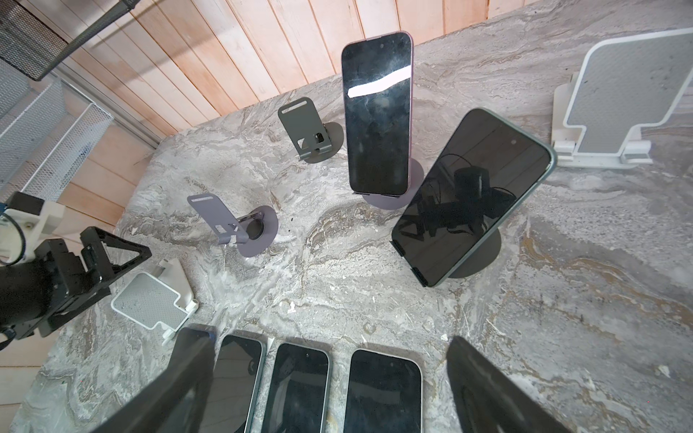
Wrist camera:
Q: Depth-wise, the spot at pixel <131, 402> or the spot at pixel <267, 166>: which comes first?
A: the spot at pixel <131, 402>
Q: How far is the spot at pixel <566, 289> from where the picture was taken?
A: 213 mm
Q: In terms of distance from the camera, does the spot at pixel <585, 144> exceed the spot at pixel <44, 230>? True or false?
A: false
